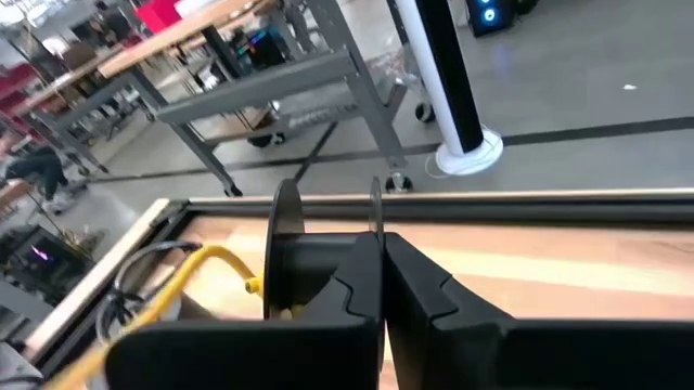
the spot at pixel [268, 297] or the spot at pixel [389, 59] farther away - The spot at pixel [389, 59]
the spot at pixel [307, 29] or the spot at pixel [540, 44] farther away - The spot at pixel [307, 29]
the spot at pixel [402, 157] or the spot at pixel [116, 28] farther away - The spot at pixel [116, 28]
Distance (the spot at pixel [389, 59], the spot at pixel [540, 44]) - 117 centimeters
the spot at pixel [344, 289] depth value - 7 centimeters
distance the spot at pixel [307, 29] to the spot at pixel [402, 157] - 242 centimeters
